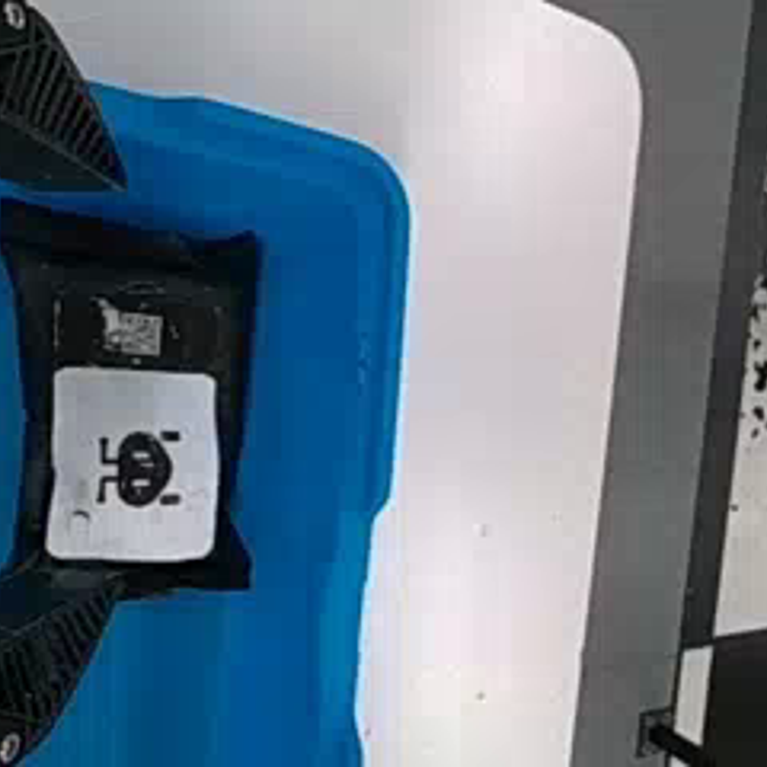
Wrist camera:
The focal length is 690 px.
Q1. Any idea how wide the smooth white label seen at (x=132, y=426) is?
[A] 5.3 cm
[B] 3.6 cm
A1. [A]

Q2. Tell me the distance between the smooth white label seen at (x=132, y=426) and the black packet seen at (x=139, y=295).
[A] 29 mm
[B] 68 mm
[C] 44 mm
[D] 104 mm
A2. [C]

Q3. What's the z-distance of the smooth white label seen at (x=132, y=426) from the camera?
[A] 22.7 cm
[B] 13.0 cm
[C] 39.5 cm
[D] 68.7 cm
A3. [A]

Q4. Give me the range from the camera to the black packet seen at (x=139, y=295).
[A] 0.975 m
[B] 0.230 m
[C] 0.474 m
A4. [B]

